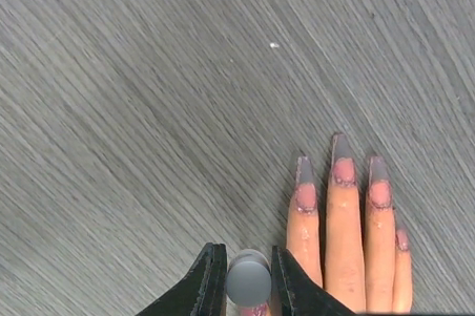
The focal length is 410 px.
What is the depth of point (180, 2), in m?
0.160
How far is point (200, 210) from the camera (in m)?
0.186
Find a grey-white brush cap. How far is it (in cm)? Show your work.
Position in the image: (248, 279)
Edges: (248, 250), (248, 307)
Apparent span = 307 − 250 = 57 px
Actual span ≈ 2.1 cm
Distance = focal length × actual span / apparent span = 410 × 2.1 / 57 = 15.1 cm
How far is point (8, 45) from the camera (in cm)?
15.6
